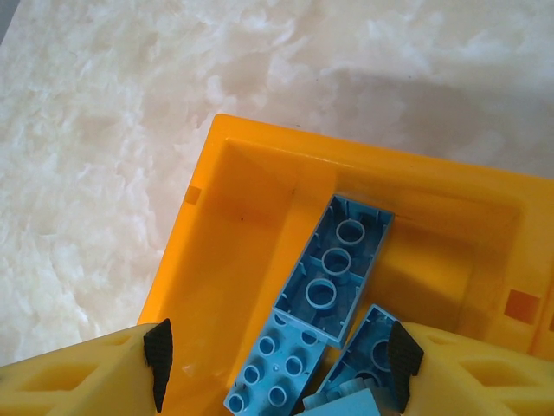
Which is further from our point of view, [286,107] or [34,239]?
[34,239]

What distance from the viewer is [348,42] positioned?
210 millimetres

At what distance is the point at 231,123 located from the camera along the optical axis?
0.454 ft

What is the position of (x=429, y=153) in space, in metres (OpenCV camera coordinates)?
(0.080, -0.030, 0.178)

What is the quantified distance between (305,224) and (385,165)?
87 mm

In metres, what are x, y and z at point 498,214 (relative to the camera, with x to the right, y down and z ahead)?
(0.070, 0.001, 0.107)

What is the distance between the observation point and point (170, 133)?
0.255 metres

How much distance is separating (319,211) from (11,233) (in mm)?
293

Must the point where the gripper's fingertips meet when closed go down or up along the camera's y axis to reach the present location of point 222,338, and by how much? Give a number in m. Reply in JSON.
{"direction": "down", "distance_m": 0.029}

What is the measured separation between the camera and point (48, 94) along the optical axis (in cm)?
33.3

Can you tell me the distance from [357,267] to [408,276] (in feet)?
0.104

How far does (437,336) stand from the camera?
80 millimetres

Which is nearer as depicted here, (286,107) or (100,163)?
(286,107)

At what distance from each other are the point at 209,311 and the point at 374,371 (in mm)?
77

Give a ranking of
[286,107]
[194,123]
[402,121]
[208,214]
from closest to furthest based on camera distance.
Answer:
[208,214], [402,121], [286,107], [194,123]

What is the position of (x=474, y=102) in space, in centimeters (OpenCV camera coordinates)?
(10.2, -5.6, 17.4)

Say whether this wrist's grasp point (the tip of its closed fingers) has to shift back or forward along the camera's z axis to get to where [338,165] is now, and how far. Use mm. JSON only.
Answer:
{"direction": "forward", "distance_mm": 28}

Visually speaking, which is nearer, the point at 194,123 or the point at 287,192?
the point at 287,192

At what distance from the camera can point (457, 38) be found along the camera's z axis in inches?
7.24

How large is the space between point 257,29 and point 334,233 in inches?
6.53

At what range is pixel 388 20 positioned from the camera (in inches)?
7.97

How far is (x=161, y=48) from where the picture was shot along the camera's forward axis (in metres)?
0.278

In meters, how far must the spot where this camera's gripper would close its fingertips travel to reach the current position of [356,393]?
0.047

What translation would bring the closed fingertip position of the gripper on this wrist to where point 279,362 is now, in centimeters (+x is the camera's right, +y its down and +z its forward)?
(0.0, 3.7, 6.9)

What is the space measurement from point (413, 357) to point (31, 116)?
15.75 inches

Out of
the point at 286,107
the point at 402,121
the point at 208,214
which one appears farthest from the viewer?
the point at 286,107

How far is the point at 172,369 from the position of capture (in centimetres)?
14.6
